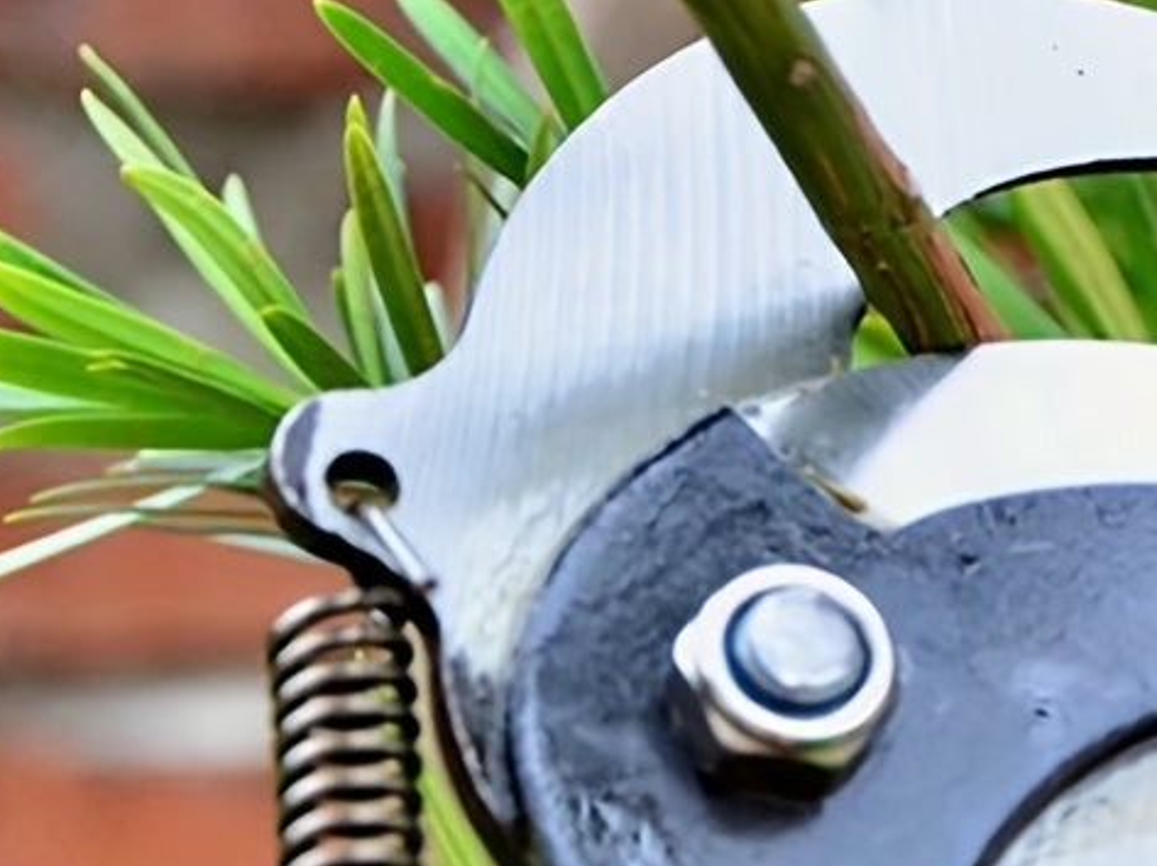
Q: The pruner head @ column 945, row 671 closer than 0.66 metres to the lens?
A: yes
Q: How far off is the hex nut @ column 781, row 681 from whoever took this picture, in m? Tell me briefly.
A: 0.274 metres from the camera.
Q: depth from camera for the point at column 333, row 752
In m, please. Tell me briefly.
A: Approximately 0.271 metres.
